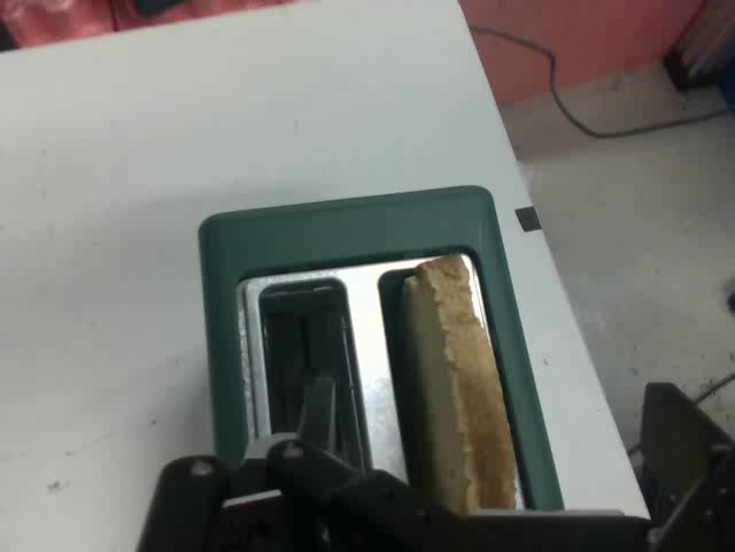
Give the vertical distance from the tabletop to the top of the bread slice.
The top of the bread slice is 214 mm above the tabletop.
